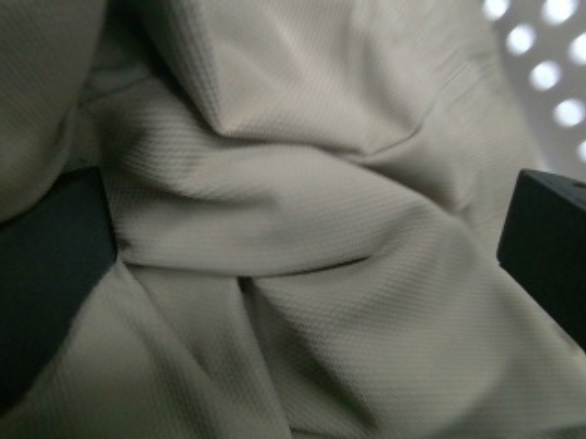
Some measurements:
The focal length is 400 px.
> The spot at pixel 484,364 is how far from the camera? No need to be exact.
Around 9 cm.
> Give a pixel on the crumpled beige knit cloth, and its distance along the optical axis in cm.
292,227, 8 cm
